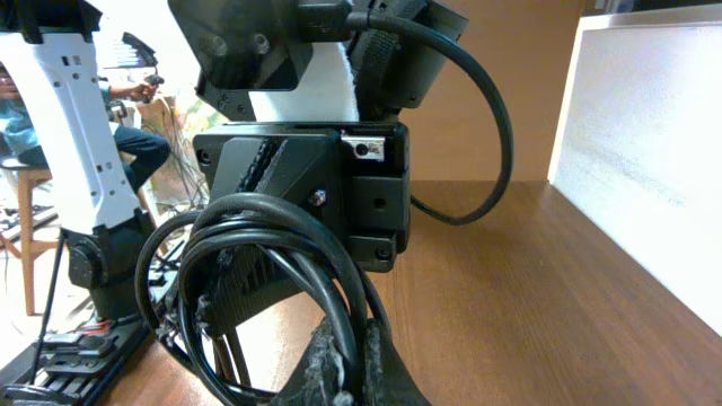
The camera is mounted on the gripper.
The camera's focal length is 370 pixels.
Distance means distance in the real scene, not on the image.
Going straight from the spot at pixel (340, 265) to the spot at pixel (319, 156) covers 61 millimetres.
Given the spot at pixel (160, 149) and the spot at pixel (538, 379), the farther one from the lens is the spot at pixel (160, 149).
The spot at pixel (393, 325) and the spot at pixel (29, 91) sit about 467 millimetres from each other.
